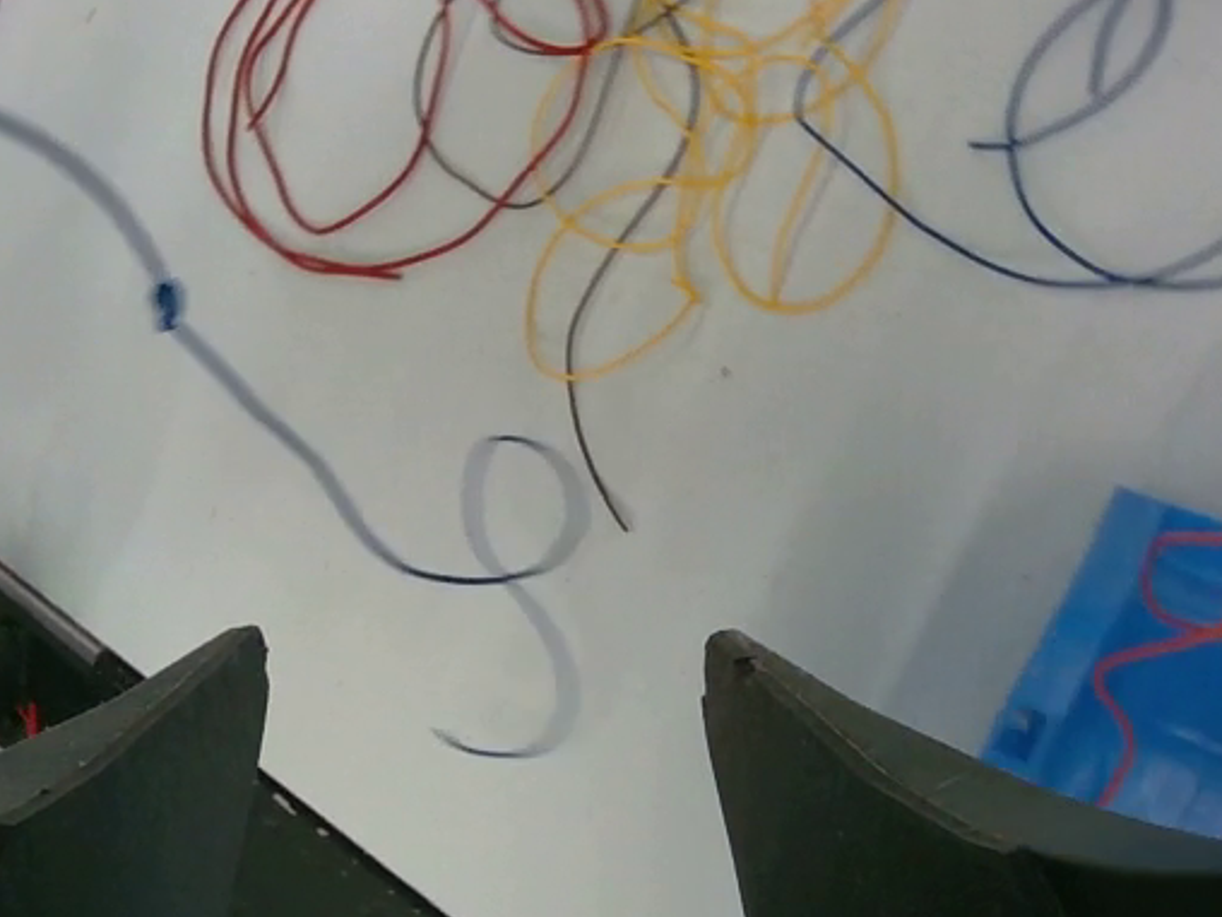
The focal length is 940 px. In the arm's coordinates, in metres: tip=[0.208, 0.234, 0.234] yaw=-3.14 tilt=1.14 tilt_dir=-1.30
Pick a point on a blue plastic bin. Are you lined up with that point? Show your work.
Blue plastic bin: pixel (1182, 711)
Going straight down, the gripper lands at: (794, 681)
Error right in the picture ≈ 0.112 m
Error up in the picture ≈ -0.011 m
Picture right, in the arm's axes = (cos(yaw), sin(yaw)) = (cos(-3.14), sin(-3.14)) = (-1.000, -0.002)
Picture up, in the arm's axes = (-sin(yaw), cos(yaw)) = (0.002, -1.000)
Move = error right × picture right + error up × picture up = 0.112 × (-1.000, -0.002) + (-0.011) × (0.002, -1.000) = (-0.112, 0.011) m
Target = tip + move = (0.208, 0.234) + (-0.112, 0.011) = (0.096, 0.245) m
Distance to move = √((-0.112)² + 0.011²) = 0.113 m
Lined up (within 0.02 m)? 0.113 ≥ 0.02, so no
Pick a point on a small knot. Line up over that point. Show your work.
Small knot: pixel (167, 297)
Going straight down, the gripper lands at: (794, 681)
Error right in the picture ≈ -0.318 m
Error up in the picture ≈ 0.214 m
Picture right, in the arm's axes = (cos(yaw), sin(yaw)) = (cos(-3.14), sin(-3.14)) = (-1.000, -0.002)
Picture up, in the arm's axes = (-sin(yaw), cos(yaw)) = (0.002, -1.000)
Move = error right × picture right + error up × picture up = -0.318 × (-1.000, -0.002) + 0.214 × (0.002, -1.000) = (0.318, -0.213) m
Target = tip + move = (0.208, 0.234) + (0.318, -0.213) = (0.526, 0.021) m
Distance to move = √(0.318² + (-0.213)²) = 0.383 m
Lined up already (within 0.02 m)? 0.383 ≥ 0.02, so no
